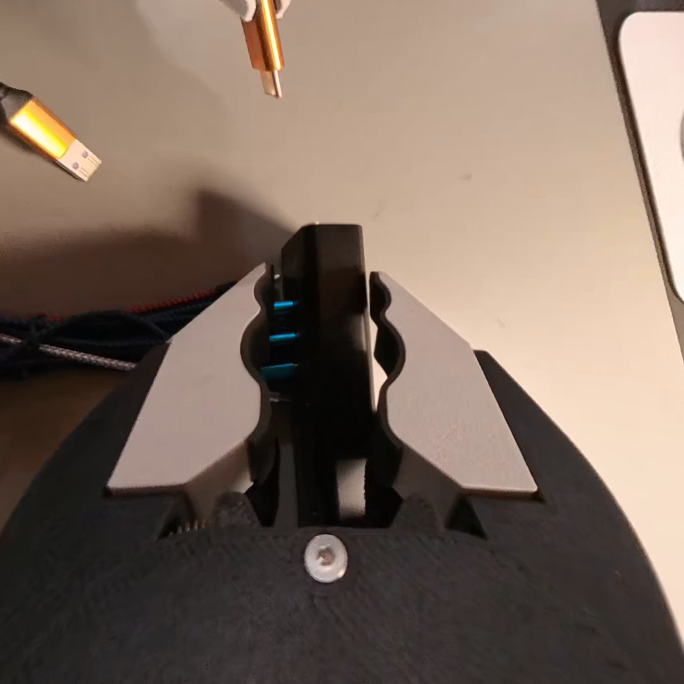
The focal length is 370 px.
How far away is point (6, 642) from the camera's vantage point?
1.89 inches

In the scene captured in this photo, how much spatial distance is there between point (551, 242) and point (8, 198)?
28.7cm

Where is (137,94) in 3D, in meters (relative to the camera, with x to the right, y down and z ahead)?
(-0.090, -0.110, 0.146)

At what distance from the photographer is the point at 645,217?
10.68 inches

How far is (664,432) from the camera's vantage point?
284 mm

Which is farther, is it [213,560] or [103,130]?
[103,130]

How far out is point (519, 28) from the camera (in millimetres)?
223

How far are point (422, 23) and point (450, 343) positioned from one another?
0.211m

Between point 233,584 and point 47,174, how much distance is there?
0.169 metres

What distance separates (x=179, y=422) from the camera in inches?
2.94

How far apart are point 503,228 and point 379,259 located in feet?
0.290

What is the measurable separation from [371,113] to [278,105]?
0.052 metres

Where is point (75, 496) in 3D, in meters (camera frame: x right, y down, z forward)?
(-0.045, 0.025, 0.062)

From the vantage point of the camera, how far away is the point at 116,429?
0.239 ft

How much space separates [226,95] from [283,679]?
0.655 feet

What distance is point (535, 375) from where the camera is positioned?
9.34 inches

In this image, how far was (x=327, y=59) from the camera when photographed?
6.97 inches

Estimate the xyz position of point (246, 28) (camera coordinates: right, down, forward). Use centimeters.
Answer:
(-2.5, -8.3, 8.6)

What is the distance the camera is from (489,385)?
0.088 m
